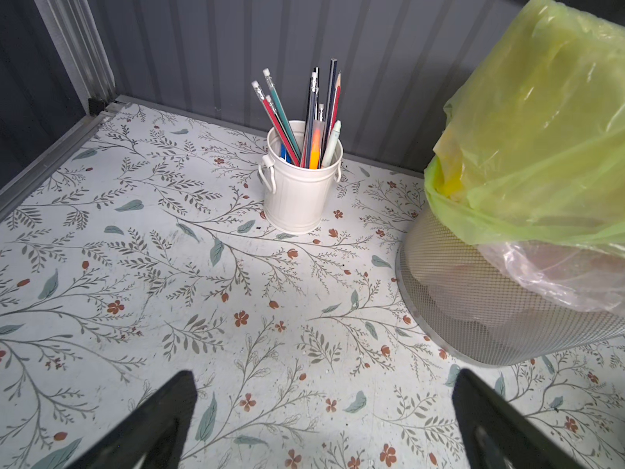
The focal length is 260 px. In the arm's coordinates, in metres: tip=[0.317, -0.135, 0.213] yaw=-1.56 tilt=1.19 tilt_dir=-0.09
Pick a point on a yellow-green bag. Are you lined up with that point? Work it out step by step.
Yellow-green bag: pixel (564, 162)
Going straight down, the gripper lands at: (273, 437)
Offset right in the image ≈ 0.128 m
Offset up in the image ≈ 0.101 m
Image right, in the arm's axes = (cos(yaw), sin(yaw)) = (cos(-1.56), sin(-1.56)) = (0.011, -1.000)
Image up, in the arm's axes = (-sin(yaw), cos(yaw)) = (1.000, 0.011)
Move = offset right × image right + offset up × image up = 0.128 × (0.011, -1.000) + 0.101 × (1.000, 0.011) = (0.102, -0.127) m
Goal = tip + move = (0.317, -0.135) + (0.102, -0.127) = (0.419, -0.262) m
Length of the move = √(0.102² + (-0.127)²) = 0.163 m
Lined up (within 0.02 m)? 0.163 ≥ 0.02, so no
